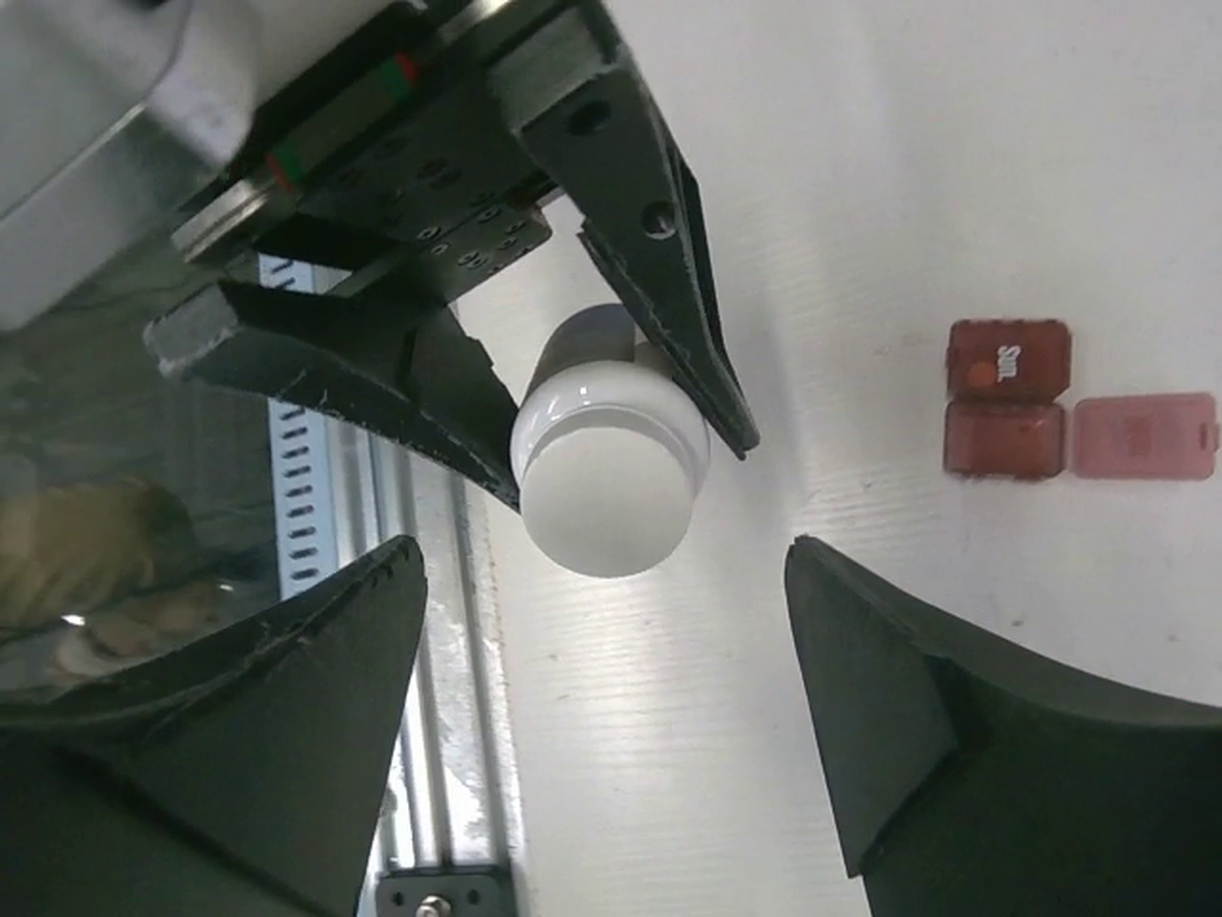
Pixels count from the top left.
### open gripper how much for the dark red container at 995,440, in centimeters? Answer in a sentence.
Measured across, the dark red container at 995,440 comes to 2.6 centimeters.

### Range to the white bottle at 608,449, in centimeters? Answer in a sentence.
The z-distance from the camera to the white bottle at 608,449 is 16.0 centimeters.

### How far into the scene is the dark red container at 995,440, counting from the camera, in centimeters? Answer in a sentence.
The dark red container at 995,440 sits 26.6 centimeters from the camera.

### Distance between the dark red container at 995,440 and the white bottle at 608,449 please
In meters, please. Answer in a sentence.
The straight-line distance between the dark red container at 995,440 and the white bottle at 608,449 is 0.174 meters.

